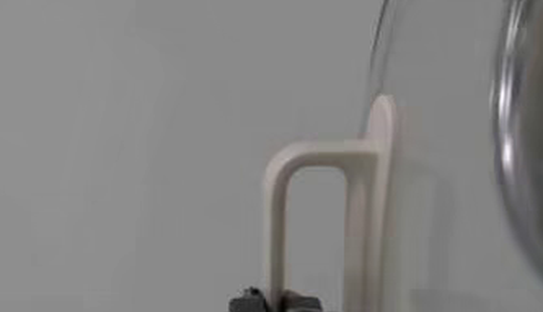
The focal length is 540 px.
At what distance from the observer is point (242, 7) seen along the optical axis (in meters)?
0.496

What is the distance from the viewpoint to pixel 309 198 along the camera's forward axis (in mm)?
514

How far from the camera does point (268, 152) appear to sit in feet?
1.666

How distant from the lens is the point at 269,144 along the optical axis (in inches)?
19.97

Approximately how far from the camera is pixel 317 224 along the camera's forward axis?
0.516 metres

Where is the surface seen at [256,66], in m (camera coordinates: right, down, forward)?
(-0.014, -0.083, 0.501)

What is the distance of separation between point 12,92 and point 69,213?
0.124 meters

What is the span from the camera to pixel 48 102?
492mm

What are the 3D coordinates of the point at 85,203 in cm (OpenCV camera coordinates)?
(-17.9, 4.5, 50.3)

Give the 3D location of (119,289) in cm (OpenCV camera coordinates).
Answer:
(-14.9, 13.1, 51.4)

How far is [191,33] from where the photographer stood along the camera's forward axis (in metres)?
0.495

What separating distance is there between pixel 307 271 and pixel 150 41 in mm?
263

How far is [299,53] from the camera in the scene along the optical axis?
502 mm

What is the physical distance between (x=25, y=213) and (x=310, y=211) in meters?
0.274

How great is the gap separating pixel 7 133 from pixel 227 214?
222mm

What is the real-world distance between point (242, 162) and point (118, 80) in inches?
5.43

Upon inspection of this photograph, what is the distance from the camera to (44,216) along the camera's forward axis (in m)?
0.502

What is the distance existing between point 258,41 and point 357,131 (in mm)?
124
